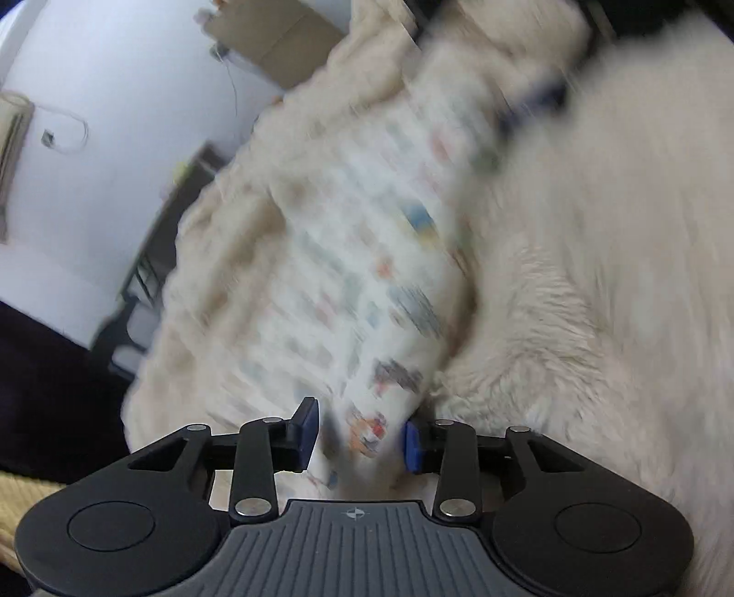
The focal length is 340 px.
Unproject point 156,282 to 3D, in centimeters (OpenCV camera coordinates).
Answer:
(-132.4, -30.0, 200.5)

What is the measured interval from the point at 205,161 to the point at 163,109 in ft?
1.636

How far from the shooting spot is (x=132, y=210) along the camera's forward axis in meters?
1.852

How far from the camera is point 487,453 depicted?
0.292ft

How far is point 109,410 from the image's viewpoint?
1.376 m

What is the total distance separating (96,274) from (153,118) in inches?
48.75

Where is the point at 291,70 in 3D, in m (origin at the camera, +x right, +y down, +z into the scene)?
(-0.294, -1.172, 1.234)

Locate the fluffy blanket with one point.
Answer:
[596, 275]

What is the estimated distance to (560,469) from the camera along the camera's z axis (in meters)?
0.074

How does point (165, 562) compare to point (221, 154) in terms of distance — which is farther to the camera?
point (221, 154)

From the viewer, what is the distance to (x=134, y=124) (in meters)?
1.510

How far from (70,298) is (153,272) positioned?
0.684 meters

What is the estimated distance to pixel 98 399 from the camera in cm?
136.3

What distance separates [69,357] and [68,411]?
0.353m

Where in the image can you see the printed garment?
[367,257]

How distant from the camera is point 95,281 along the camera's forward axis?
2.066 metres

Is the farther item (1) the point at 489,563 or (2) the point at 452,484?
(2) the point at 452,484

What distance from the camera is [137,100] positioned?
1422 millimetres

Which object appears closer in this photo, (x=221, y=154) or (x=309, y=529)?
(x=309, y=529)
